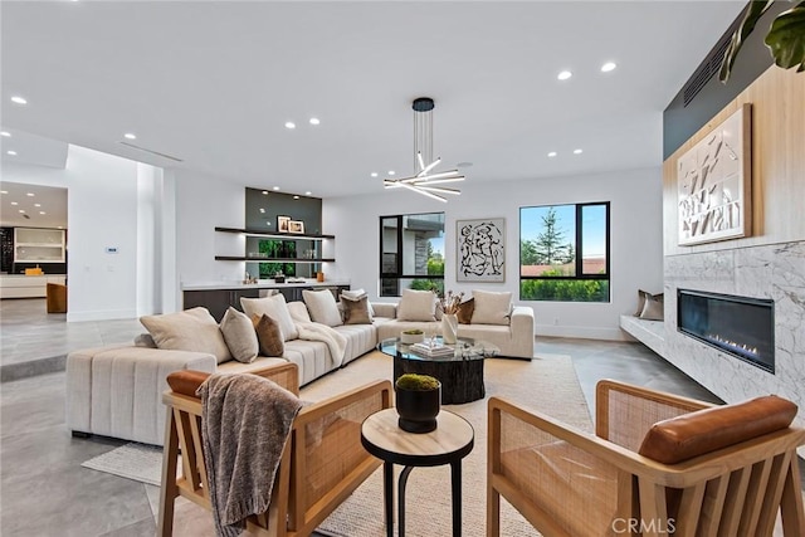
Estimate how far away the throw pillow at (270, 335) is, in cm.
325.8
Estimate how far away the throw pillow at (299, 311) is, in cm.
448.4
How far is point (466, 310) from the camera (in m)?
5.20
